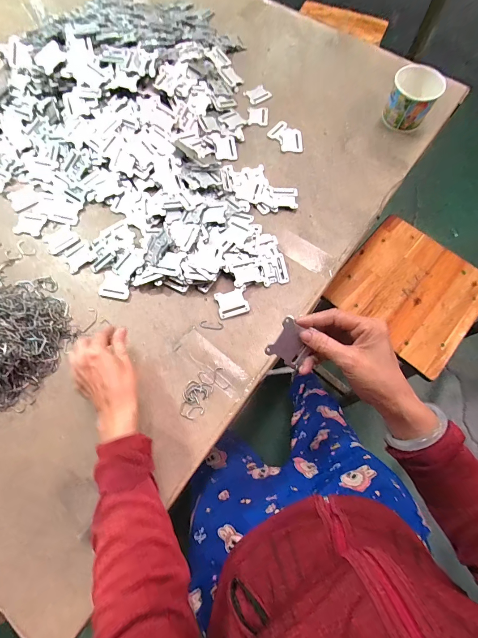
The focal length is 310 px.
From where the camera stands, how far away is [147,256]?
0.518 metres

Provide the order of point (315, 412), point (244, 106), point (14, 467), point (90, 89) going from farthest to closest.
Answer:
point (315, 412) → point (244, 106) → point (90, 89) → point (14, 467)

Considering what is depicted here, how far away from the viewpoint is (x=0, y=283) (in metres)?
0.518

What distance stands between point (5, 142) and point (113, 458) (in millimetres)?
652

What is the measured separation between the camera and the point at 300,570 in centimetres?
34.0

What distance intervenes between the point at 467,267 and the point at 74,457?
0.854m

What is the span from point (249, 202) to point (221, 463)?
19.44 inches

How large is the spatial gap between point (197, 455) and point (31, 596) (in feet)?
0.831

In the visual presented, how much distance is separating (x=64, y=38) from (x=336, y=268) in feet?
2.214

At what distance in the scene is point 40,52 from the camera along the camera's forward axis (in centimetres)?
58.1

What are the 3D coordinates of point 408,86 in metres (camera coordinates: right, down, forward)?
(0.329, -0.449, 0.600)

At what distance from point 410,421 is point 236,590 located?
272 mm

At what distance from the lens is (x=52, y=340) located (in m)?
0.480

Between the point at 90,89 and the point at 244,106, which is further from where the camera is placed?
the point at 244,106

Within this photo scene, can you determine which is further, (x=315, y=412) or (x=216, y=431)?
(x=315, y=412)

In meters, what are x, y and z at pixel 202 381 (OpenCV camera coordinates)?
(-0.055, 0.094, 0.470)

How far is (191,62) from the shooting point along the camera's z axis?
0.658 meters

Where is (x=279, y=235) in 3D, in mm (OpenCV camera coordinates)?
(73, -151, 562)

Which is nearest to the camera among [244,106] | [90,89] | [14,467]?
[14,467]

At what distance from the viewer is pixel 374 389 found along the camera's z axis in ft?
0.967

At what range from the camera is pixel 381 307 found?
679 millimetres

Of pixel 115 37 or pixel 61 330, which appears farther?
pixel 115 37

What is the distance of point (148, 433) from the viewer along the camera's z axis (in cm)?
44.5
